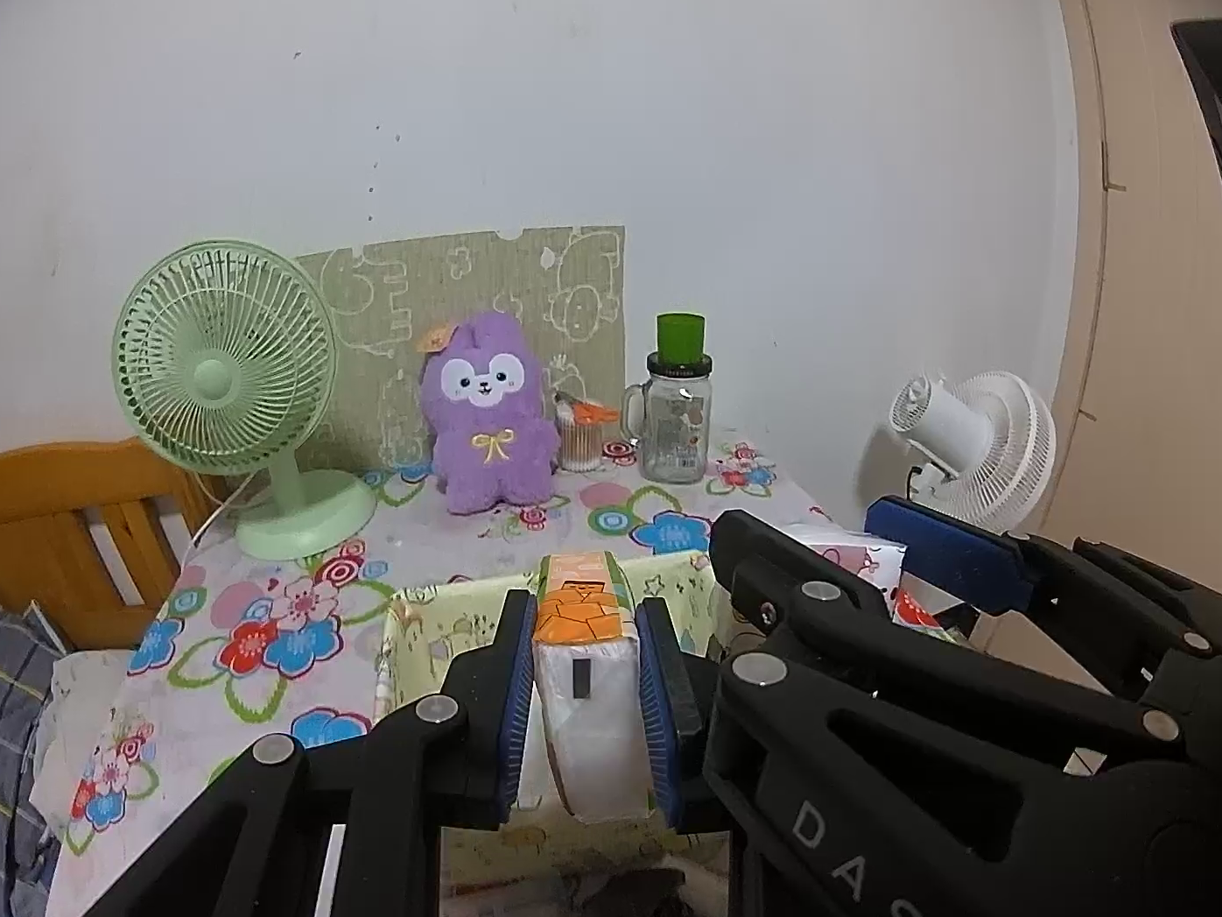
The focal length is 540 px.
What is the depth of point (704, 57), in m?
0.527
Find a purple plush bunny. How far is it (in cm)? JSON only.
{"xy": [480, 391], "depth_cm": 56.1}
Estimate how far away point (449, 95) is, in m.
0.495
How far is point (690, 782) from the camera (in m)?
0.065
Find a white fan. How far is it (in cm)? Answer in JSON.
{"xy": [986, 435], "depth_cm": 64.3}
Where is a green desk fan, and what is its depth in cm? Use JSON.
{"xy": [222, 340], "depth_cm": 35.6}
